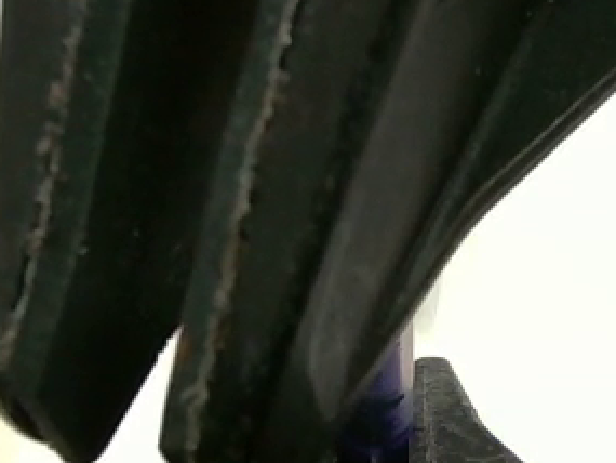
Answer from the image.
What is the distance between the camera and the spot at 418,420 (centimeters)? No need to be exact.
11
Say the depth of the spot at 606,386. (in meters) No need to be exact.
0.45
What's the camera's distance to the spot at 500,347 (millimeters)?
454
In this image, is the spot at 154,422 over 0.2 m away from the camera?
Yes.
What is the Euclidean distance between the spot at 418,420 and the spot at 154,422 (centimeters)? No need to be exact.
31
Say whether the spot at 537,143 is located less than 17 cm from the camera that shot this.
Yes.
